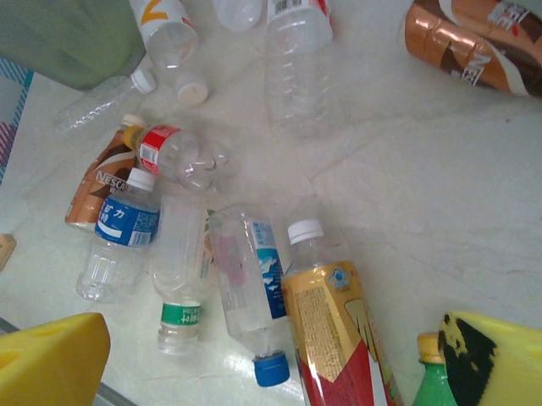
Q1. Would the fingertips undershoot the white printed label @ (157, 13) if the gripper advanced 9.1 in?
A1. yes

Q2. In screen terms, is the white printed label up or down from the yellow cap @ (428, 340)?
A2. up

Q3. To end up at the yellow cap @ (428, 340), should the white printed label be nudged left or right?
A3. right

